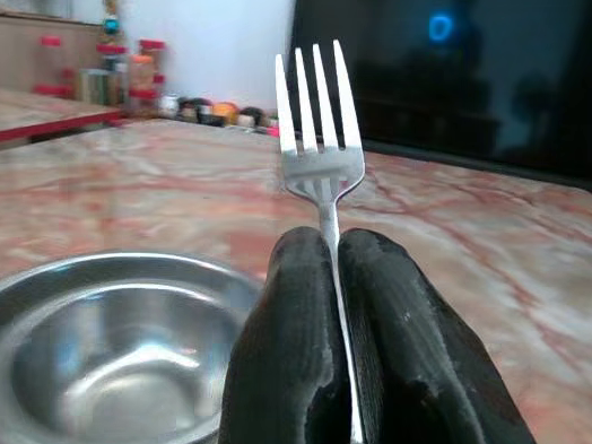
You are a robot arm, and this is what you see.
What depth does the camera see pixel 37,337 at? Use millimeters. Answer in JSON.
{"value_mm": 220}

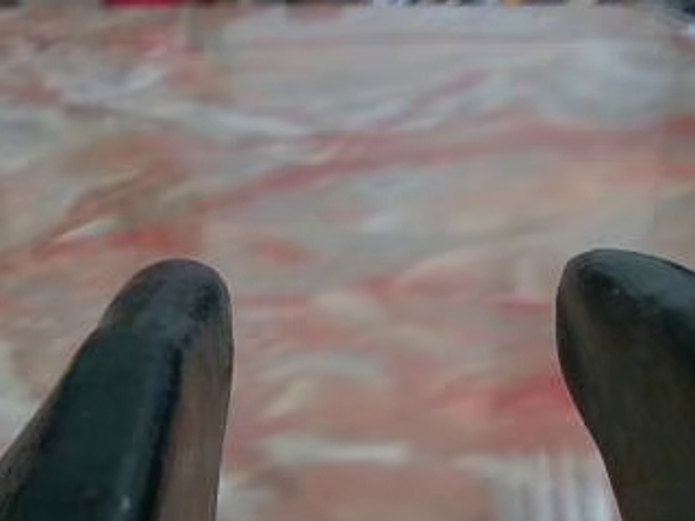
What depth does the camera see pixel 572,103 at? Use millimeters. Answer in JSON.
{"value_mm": 523}

